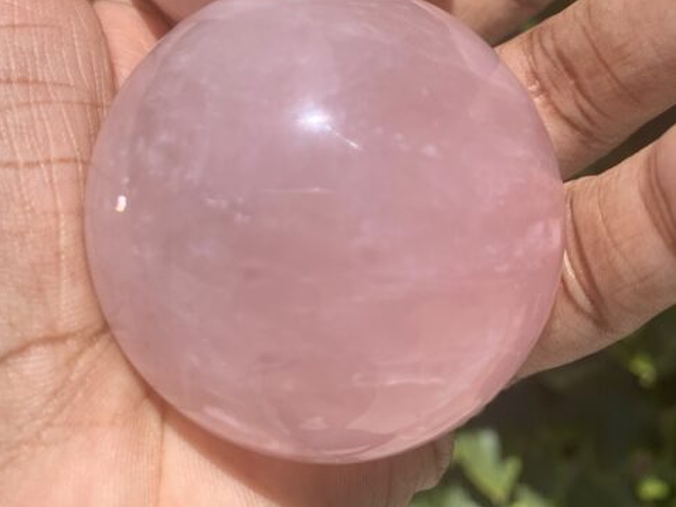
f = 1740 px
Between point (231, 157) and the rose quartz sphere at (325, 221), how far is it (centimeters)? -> I get 1.5 centimeters.
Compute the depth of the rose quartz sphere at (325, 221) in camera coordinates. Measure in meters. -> Approximately 0.221 meters.
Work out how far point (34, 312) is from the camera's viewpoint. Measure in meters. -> Roughly 0.244 meters.
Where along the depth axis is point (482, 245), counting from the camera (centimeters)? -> Depth: 22.4 centimeters.
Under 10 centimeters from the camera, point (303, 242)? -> no
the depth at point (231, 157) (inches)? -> 8.8 inches, roughly.
